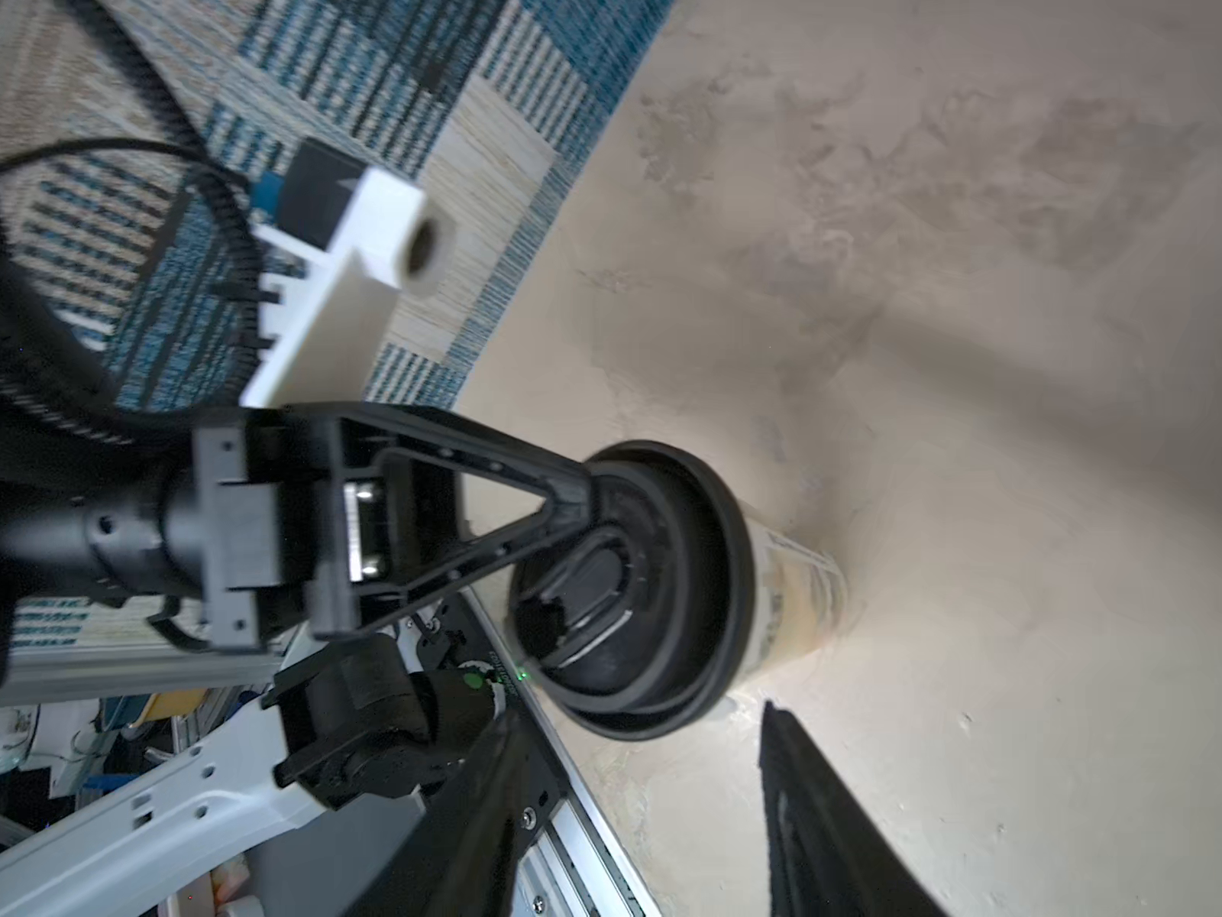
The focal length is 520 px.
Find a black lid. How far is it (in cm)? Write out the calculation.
Position in the image: (634, 606)
Edges: (565, 709), (721, 482)
Size in pixels = √((721 - 565)² + (709 - 482)²) = 275 px
Real size ≈ 8.0 cm
Distance from the camera = focal length × real size / size in pixels = 520 × 8.0 / 275 = 15.1 cm
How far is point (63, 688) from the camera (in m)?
0.525
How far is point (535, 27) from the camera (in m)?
0.499
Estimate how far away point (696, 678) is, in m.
0.150
